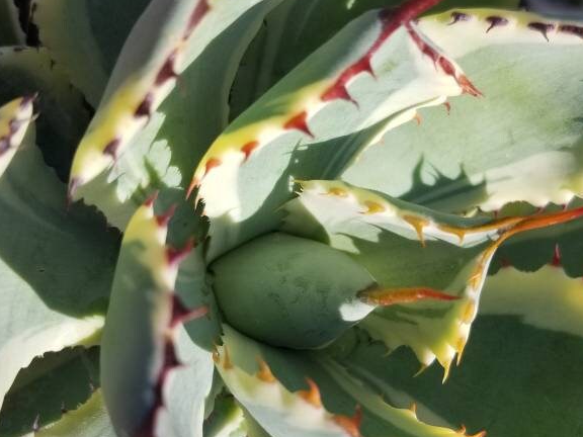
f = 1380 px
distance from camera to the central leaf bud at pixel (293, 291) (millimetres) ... 285
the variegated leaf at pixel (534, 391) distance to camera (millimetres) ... 305
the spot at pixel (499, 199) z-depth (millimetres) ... 317
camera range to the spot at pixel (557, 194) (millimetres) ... 312
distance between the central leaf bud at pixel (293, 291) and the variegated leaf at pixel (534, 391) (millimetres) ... 61
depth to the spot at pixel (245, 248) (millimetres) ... 304
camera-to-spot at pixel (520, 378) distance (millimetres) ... 308
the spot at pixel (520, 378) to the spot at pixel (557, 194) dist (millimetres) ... 43
